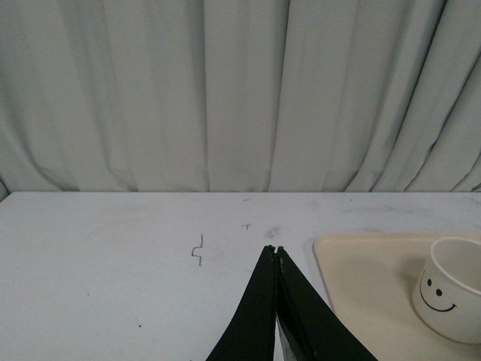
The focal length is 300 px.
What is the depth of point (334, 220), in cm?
54.5
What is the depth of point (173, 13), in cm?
42.1
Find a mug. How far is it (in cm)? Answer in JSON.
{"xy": [450, 299], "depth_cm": 32.0}
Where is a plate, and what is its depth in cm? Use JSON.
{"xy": [361, 278], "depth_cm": 42.3}
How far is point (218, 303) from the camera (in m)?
0.385
